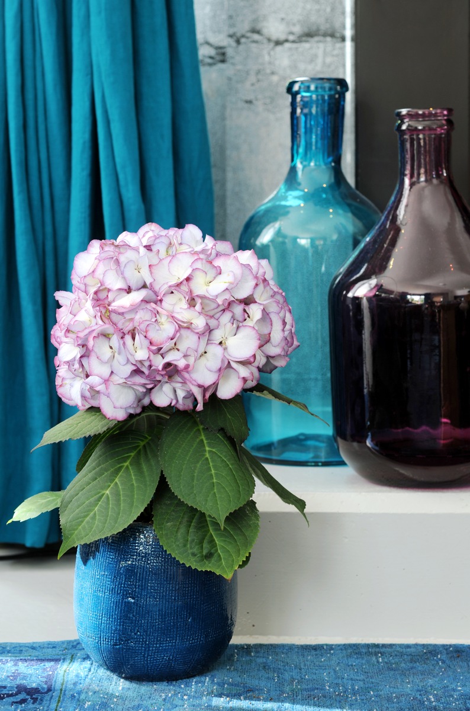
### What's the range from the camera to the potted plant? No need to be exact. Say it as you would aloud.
ninety-two centimetres

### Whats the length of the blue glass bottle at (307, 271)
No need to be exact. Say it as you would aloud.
forty-two centimetres

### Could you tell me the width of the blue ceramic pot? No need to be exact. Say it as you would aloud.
fourteen centimetres

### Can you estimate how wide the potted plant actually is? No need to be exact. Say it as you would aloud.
twenty-one centimetres

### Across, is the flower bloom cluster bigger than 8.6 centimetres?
yes

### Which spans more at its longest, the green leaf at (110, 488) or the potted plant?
the potted plant

